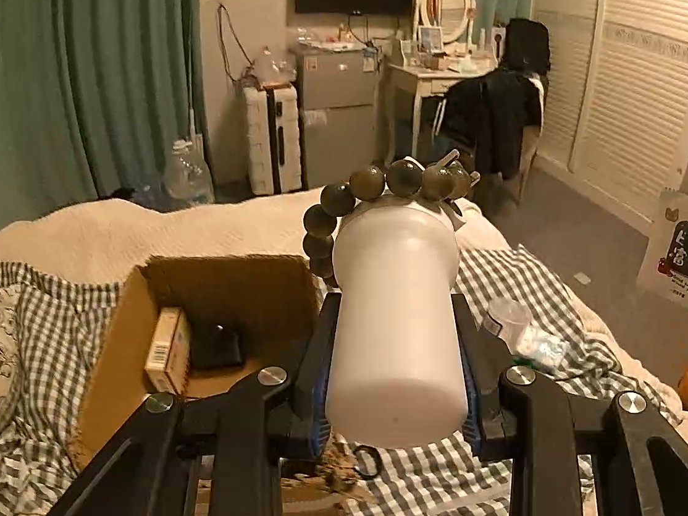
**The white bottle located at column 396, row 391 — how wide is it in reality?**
The white bottle located at column 396, row 391 is roughly 2.8 centimeters across.

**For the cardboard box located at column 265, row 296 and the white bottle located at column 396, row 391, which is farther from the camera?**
Measured from the camera, the farther of the cardboard box located at column 265, row 296 and the white bottle located at column 396, row 391 is the cardboard box.

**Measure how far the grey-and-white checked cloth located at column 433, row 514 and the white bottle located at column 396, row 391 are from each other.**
Between the grey-and-white checked cloth located at column 433, row 514 and the white bottle located at column 396, row 391, the distance is 35.4 centimeters.

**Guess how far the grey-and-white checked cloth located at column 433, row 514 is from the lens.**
The range from the camera to the grey-and-white checked cloth located at column 433, row 514 is 29.2 centimeters.

